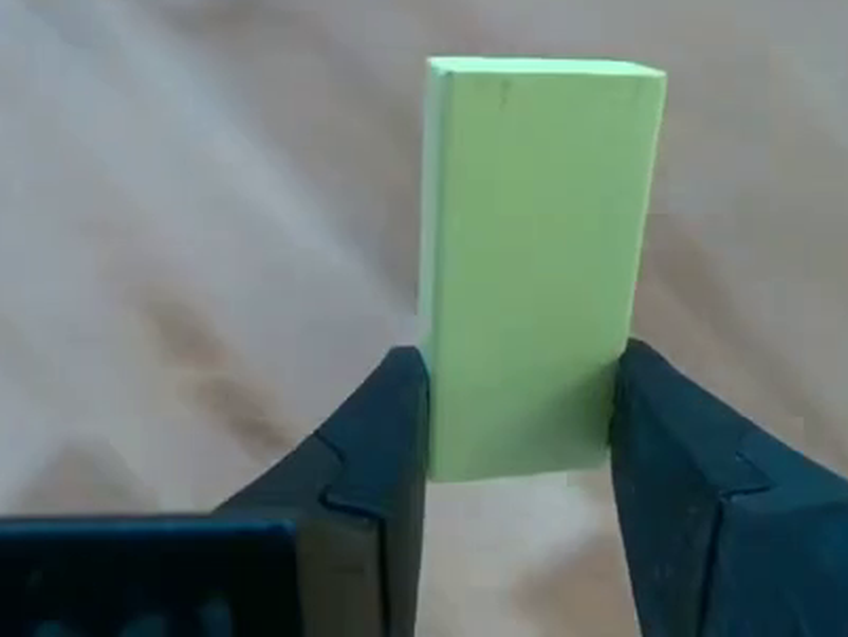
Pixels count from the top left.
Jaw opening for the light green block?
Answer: about 29 mm
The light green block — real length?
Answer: about 58 mm
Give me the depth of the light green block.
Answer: about 86 mm
